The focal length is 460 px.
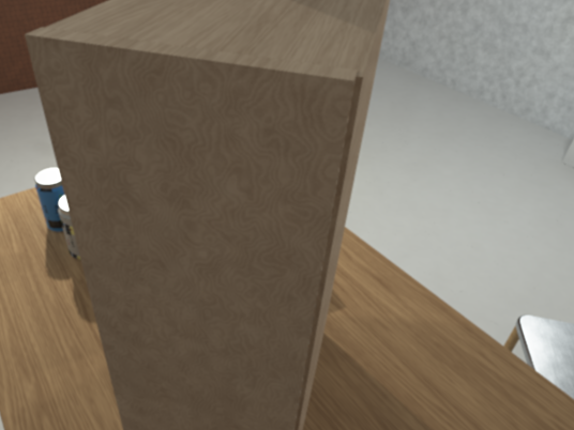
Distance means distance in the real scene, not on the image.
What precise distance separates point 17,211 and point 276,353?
108.2 centimetres

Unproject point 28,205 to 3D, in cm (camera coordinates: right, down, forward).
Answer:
(-70.5, -2.4, 119.3)

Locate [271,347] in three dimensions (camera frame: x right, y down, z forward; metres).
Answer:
(-0.013, 0.102, 0.365)

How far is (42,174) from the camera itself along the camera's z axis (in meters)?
1.059

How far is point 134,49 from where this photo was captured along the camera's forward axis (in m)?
0.239

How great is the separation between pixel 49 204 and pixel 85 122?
0.907 metres

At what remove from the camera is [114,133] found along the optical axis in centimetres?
27.6

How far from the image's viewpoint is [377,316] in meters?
1.015

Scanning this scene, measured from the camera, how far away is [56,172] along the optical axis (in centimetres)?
107.1

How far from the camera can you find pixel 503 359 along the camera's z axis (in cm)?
96.1

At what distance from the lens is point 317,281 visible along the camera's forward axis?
0.310m

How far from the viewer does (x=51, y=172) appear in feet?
3.509

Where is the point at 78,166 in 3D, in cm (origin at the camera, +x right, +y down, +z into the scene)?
(-14.2, -3.3, 30.0)

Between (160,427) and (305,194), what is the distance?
1.199 feet

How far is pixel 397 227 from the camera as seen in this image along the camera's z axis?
261.3 centimetres
